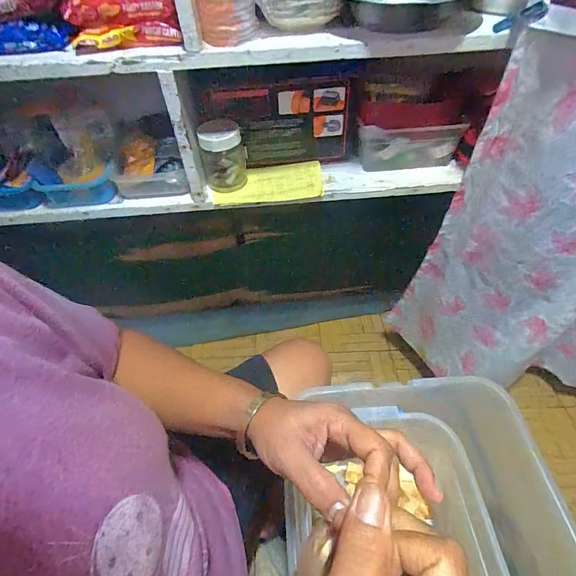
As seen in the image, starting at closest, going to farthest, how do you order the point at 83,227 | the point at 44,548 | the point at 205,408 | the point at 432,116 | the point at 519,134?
the point at 44,548 → the point at 205,408 → the point at 519,134 → the point at 432,116 → the point at 83,227

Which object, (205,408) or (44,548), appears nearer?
(44,548)

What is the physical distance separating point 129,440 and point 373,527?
0.187 metres

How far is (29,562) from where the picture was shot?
0.182 metres

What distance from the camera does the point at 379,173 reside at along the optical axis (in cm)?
68.6

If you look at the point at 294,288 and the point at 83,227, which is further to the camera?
the point at 294,288

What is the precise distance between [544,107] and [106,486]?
25.10 inches

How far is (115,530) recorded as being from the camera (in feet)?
0.750

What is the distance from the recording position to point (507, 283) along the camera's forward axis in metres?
0.704

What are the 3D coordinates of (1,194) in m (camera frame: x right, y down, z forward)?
(-0.501, -0.164, 0.631)

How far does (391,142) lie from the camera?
2.143 ft

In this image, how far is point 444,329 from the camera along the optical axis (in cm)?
90.3

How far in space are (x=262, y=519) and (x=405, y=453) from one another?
593 millimetres

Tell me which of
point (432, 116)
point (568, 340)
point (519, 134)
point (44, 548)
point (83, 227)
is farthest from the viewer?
point (83, 227)

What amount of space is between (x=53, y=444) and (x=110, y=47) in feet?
1.623

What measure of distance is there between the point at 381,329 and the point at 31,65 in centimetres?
106.5

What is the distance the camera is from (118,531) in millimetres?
230

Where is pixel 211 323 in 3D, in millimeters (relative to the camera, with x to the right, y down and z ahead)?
(-281, 131, 1333)

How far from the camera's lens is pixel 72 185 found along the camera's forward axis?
0.630 meters

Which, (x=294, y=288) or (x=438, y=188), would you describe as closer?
(x=438, y=188)

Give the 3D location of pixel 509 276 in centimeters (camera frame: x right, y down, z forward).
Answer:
(42.5, -2.2, 69.1)

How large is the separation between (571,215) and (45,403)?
0.711 metres

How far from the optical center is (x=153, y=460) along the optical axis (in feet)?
0.912
